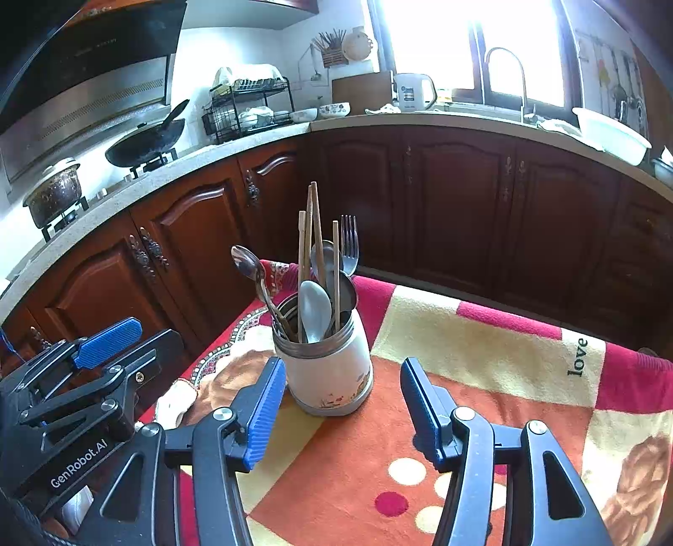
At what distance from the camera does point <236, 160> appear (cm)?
72.4 centimetres
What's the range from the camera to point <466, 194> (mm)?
788 millimetres
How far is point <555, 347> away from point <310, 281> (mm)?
320 millimetres
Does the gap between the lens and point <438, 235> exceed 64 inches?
No
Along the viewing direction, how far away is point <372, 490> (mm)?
216 millimetres
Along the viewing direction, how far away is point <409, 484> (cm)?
21.3 centimetres
